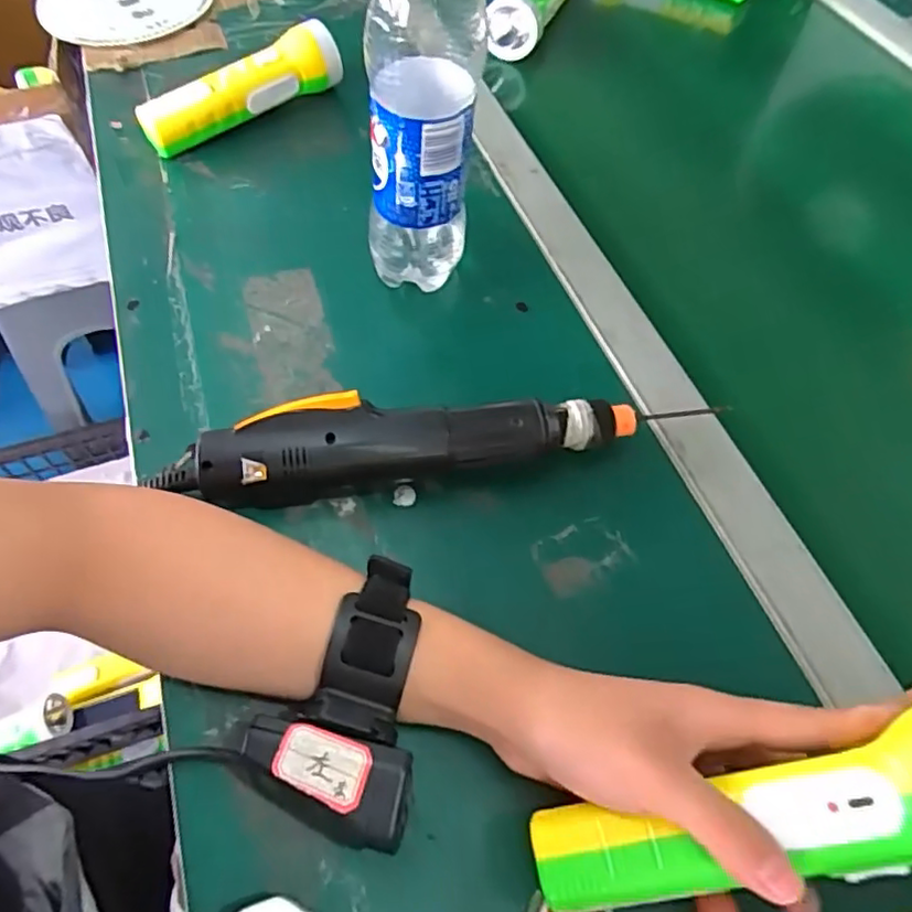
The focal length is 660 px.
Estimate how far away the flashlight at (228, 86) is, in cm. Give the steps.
Edge pixels: (141, 131), (336, 46)
Physical size across the line of sight ≈ 17.5 cm
Size in the image = sqrt((336 - 141)^2 + (131 - 46)^2) = 213 px
Depth = focal length * physical size / size in the image = 660 * 17.5 / 213 = 54.2 cm
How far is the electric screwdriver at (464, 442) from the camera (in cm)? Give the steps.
Edge pixels: (198, 497), (718, 408)
Physical size across the line of sight ≈ 29.8 cm
Size in the image = sqrt((718 - 198)^2 + (497 - 408)^2) = 528 px
Depth = focal length * physical size / size in the image = 660 * 29.8 / 528 = 37.2 cm
